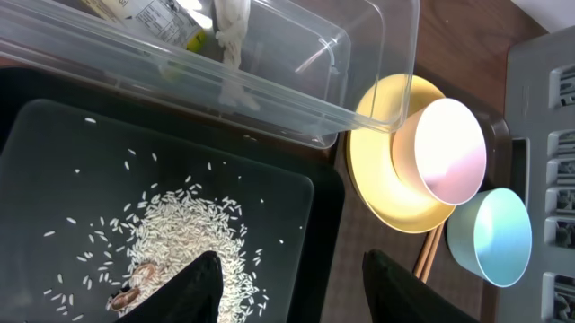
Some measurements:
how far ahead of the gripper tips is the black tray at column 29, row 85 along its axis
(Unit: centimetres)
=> 12.5 centimetres
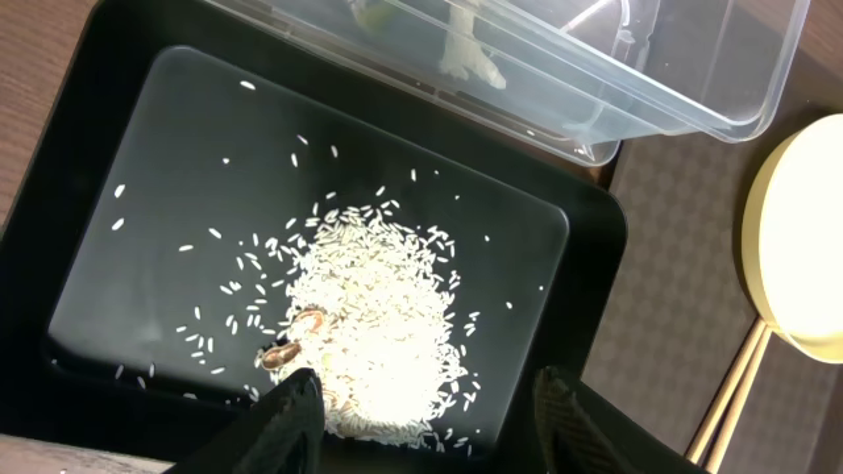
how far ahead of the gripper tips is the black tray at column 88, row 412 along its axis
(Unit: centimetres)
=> 6.3 centimetres
